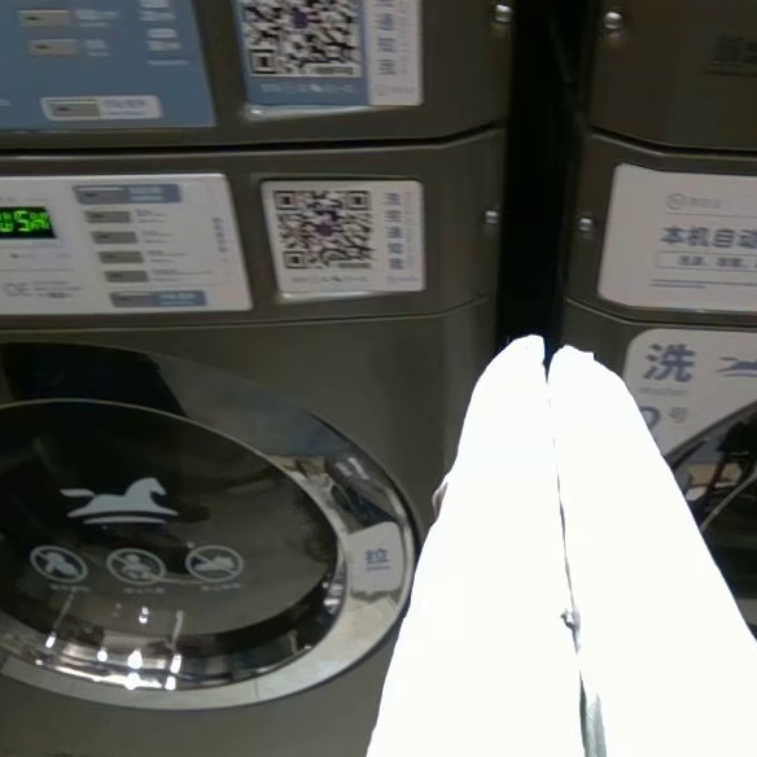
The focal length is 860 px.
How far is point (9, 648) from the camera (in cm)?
90.1
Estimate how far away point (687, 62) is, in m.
0.481
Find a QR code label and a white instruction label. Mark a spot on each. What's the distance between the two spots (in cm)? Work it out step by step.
QR code label: at (344, 224), depth ~ 55.8 cm
White instruction label: at (723, 241), depth ~ 56.5 cm
Difference in the image plane ~ 25.1 cm
Depth difference = 56.5 - 55.8 = 0.7 cm
Distance = sqrt(difference in the image plane**2 + depth difference**2) = sqrt(25.1**2 + 0.7**2) = 25.1 cm
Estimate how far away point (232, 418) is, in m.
0.683
